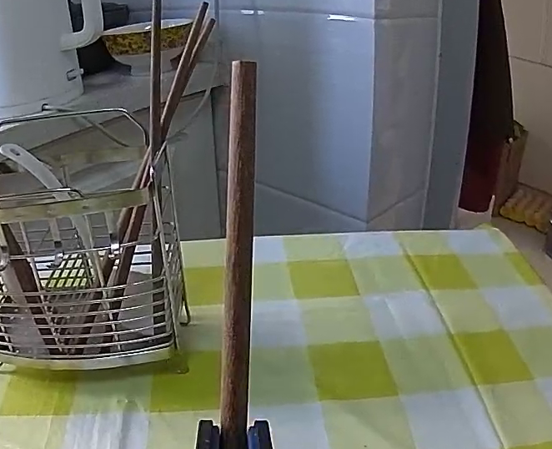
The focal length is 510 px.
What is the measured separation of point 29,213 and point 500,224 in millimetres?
2179

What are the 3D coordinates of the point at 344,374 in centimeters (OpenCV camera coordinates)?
(5.0, 10.5, 35.2)

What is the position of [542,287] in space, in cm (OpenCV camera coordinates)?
(25.9, 5.1, 44.8)

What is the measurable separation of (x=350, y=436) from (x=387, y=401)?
4.2cm

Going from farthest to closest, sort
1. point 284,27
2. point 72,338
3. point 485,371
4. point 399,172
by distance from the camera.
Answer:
point 399,172
point 284,27
point 485,371
point 72,338

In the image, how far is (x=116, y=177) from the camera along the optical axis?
0.789 m

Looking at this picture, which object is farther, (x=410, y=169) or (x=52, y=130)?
(x=410, y=169)

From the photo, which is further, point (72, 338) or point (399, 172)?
point (399, 172)

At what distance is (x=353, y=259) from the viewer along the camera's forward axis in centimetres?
48.1

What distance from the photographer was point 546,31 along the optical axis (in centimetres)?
197.6

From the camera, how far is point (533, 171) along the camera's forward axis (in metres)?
2.271

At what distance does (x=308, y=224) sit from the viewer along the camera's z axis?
0.863 meters

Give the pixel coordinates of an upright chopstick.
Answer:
[237, 279]

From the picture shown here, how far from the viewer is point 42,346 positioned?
325 millimetres

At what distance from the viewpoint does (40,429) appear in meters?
0.299

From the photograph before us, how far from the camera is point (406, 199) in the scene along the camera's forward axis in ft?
2.816

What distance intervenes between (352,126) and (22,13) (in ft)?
1.588

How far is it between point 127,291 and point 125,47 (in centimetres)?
53.9
